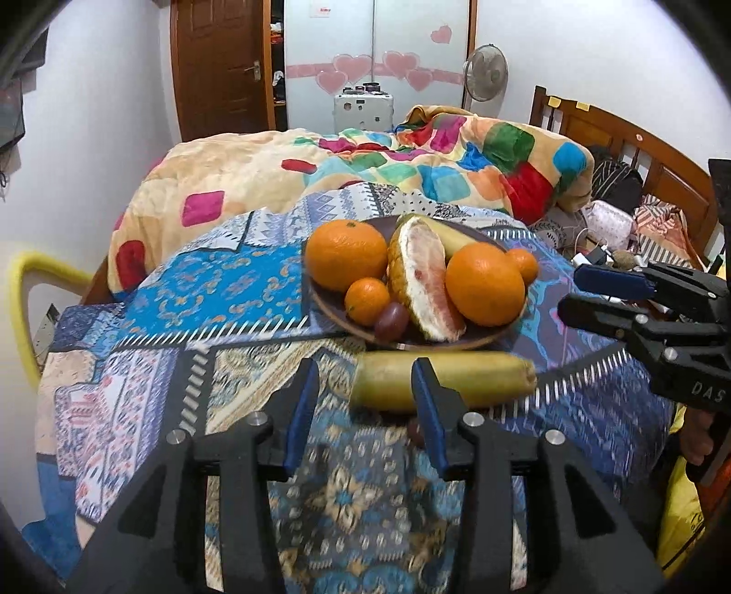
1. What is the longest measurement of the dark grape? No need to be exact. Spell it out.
three centimetres
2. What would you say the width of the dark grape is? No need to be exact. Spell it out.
two centimetres
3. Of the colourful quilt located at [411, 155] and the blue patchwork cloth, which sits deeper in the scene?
the colourful quilt
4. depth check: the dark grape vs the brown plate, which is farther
the brown plate
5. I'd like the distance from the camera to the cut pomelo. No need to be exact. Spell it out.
nineteen centimetres
